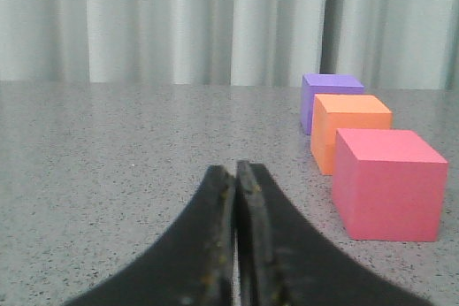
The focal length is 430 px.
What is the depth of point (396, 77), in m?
0.749
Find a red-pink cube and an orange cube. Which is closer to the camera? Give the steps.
Red-pink cube: pixel (389, 175), depth ≈ 29.0 cm
Orange cube: pixel (352, 111), depth ≈ 38.6 cm
Compare the depths: 29.0 < 38.6
Closer: red-pink cube
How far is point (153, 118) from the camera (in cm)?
54.0
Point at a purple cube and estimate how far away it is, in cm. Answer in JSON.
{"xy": [315, 83], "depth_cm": 49.2}
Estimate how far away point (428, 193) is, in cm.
29.3
